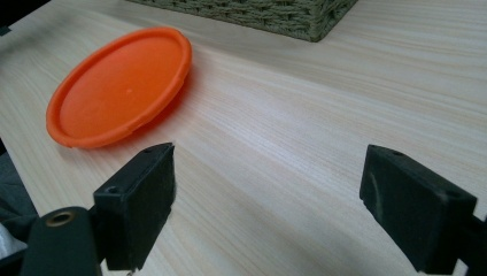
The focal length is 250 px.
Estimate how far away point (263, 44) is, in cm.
23.7
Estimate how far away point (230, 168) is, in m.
0.168
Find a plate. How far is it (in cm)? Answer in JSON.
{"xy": [121, 86], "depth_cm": 25.2}
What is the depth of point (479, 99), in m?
0.148
